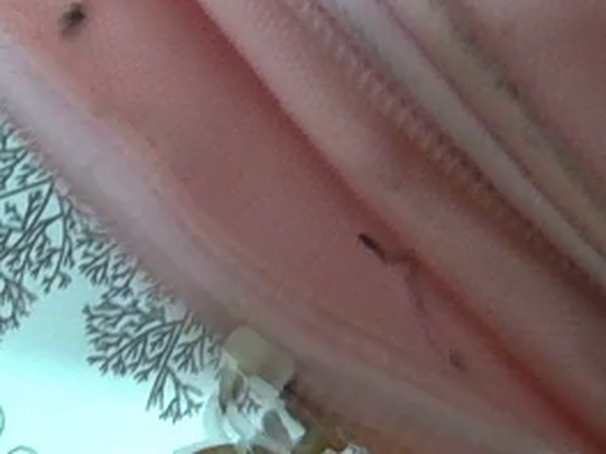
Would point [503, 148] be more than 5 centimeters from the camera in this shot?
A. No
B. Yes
B. Yes

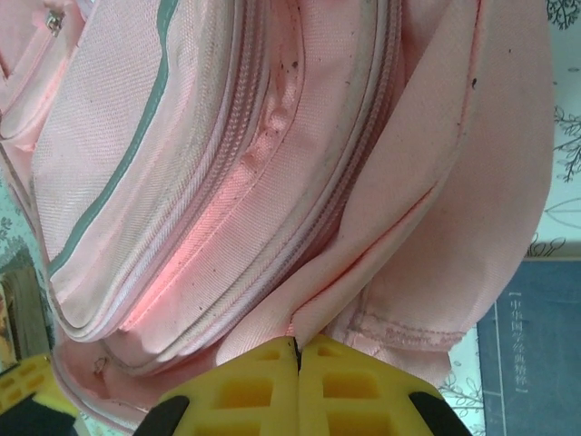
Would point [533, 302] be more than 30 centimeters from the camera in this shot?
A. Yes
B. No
B. No

